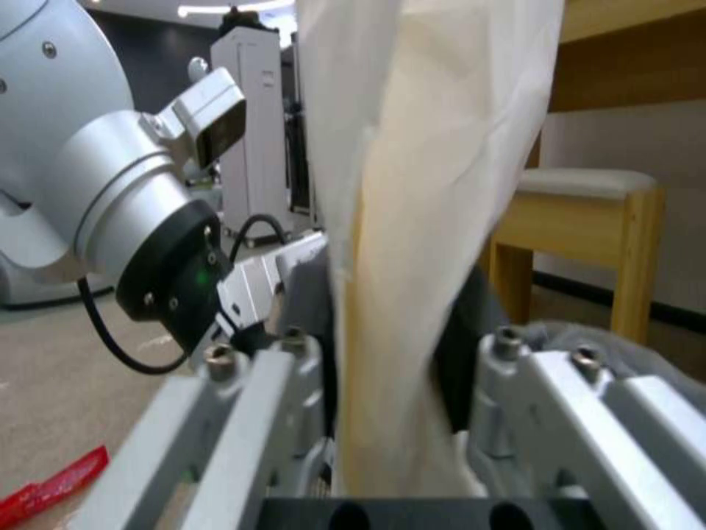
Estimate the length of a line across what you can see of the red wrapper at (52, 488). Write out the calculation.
Physical size ≈ 4.9 cm
Opposite edges: (48, 479), (60, 502)
Size in pixels = √((60 − 48)² + (502 − 479)²) = 26 px
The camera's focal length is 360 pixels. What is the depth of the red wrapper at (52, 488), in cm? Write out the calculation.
Distance from the camera = focal length × physical size / size in pixels = 360 × 4.9 / 26 = 67.8 cm
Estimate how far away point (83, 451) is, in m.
0.817
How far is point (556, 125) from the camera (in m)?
1.444
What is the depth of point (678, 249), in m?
1.184
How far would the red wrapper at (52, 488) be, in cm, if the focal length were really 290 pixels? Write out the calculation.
Distance from the camera = focal length × physical size / size in pixels = 290 × 4.9 / 26 = 54.7 cm
